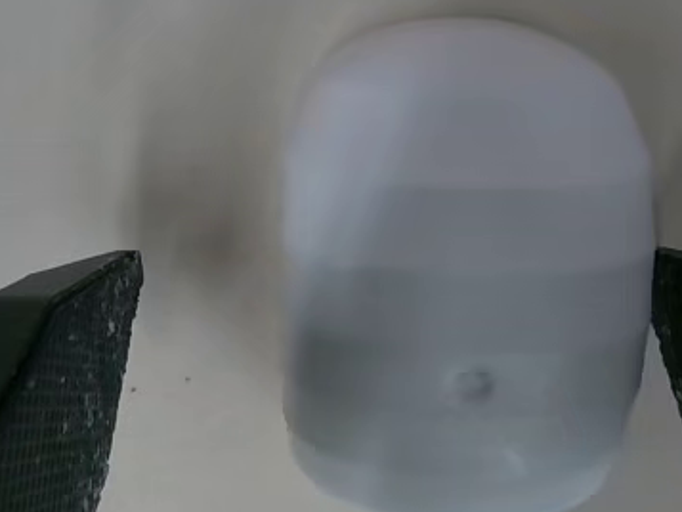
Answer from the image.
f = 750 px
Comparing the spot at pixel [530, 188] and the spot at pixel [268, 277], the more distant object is the spot at pixel [268, 277].
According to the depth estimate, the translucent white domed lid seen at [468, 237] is three inches from the camera.
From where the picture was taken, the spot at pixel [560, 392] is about three inches away.
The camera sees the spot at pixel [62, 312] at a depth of three inches.
